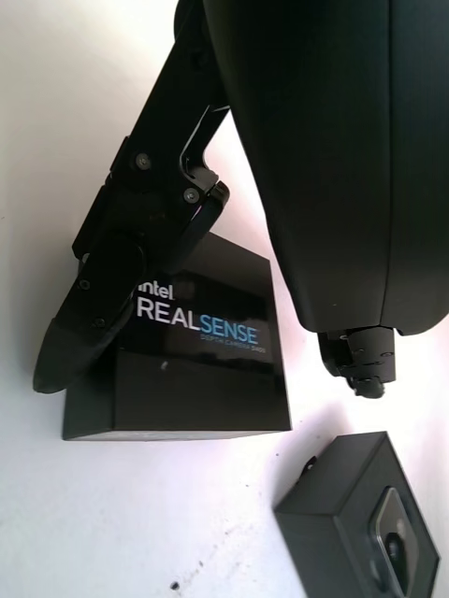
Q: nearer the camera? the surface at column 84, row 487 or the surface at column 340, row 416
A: Weighing the surface at column 84, row 487 against the surface at column 340, row 416 for camera distance, the nearer is the surface at column 84, row 487.
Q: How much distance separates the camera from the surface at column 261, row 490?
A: From the lens, the surface at column 261, row 490 is about 18.2 cm away.
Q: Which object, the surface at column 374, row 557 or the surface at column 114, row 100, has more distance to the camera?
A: Of the surface at column 374, row 557 and the surface at column 114, row 100, the one sitting further away is the surface at column 114, row 100.
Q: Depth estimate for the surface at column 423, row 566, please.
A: The estimated depth of the surface at column 423, row 566 from the camera is 18.1 cm.
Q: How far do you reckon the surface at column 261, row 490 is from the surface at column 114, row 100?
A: The distance from the surface at column 261, row 490 to the surface at column 114, row 100 is 21.3 cm.
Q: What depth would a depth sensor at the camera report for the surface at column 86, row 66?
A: Relative to the camera, the surface at column 86, row 66 sits at a depth of 18.4 cm.
